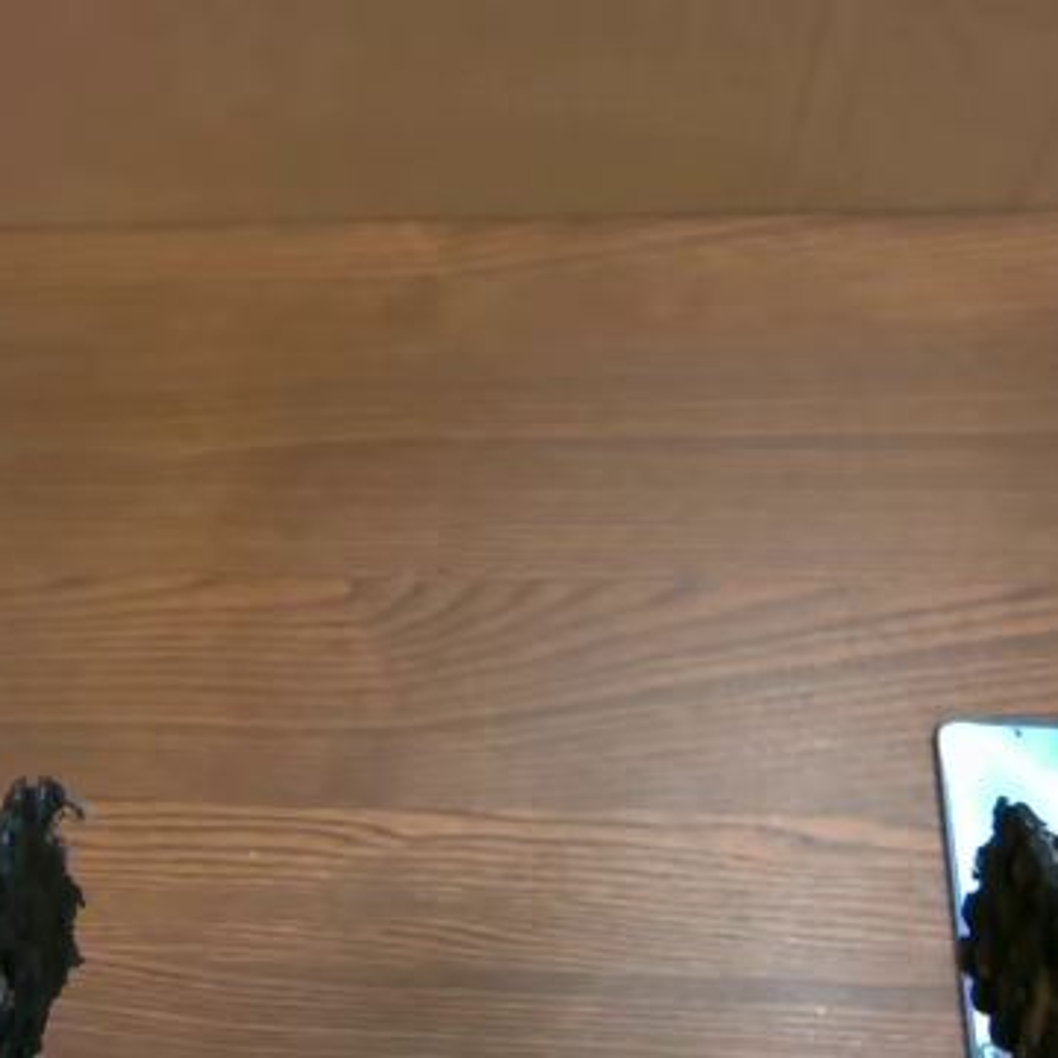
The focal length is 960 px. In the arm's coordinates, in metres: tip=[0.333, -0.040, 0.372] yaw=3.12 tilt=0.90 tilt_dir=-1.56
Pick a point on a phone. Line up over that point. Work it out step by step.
Phone: at (1033, 762)
Spot straight below the gripper: (558, 960)
Error right in the image: about 0.229 m
Error up in the image: about 0.089 m
Image right, in the arm's axes = (cos(yaw), sin(yaw)) = (cos(3.12), sin(3.12)) = (-1.000, 0.022)
Image up, in the arm's axes = (-sin(yaw), cos(yaw)) = (-0.022, -1.000)
Move = error right * image right + error up * image up = 0.229 * (-1.000, 0.022) + 0.089 * (-0.022, -1.000) = (-0.231, -0.084) m
New position = tip + move = (0.333, -0.040) + (-0.231, -0.084) = (0.102, -0.124) m
Distance to move = sqrt((-0.231)^2 + (-0.084)^2) = 0.246 m
Lined up before the move (within 0.02 m)? 0.246 >= 0.02, so no
